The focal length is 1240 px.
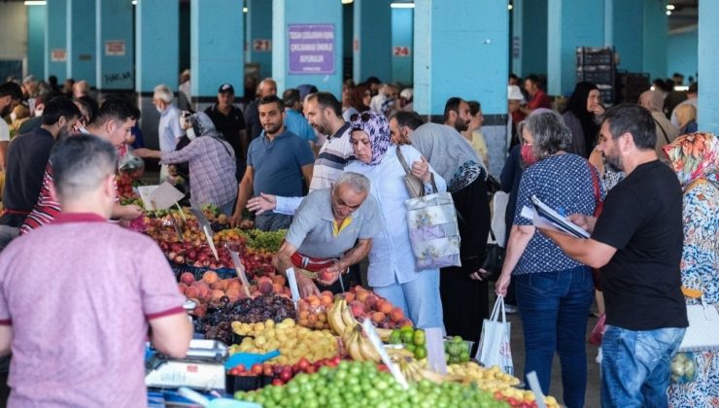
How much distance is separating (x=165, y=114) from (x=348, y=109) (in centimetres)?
289

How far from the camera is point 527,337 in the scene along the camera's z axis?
7.01 meters

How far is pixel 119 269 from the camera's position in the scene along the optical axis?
12.3 ft

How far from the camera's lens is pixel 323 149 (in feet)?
27.5

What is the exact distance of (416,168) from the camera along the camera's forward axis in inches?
296

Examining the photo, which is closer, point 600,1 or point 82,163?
point 82,163

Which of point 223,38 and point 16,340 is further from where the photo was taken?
point 223,38

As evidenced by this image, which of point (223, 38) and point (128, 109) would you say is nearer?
point (128, 109)

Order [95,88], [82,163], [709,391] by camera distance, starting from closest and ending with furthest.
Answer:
[82,163] < [709,391] < [95,88]

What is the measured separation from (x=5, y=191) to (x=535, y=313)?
373cm

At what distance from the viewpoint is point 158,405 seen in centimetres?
495

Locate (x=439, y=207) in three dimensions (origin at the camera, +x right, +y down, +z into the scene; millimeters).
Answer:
(482, 20, 7430)

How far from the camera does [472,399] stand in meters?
4.89

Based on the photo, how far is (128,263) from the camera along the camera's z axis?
376 cm

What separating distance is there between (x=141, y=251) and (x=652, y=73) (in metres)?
25.3

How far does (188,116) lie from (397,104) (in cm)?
671

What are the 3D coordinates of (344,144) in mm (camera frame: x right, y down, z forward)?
(-101, -402, 8312)

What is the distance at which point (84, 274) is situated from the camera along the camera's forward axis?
375 cm

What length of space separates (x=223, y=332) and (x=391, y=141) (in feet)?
7.12

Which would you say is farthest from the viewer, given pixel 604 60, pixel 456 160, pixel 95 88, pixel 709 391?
pixel 95 88

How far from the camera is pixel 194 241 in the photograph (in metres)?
9.52

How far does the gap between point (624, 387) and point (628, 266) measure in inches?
22.4

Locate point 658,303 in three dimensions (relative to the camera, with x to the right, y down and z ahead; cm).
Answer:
(137, 46, 567)
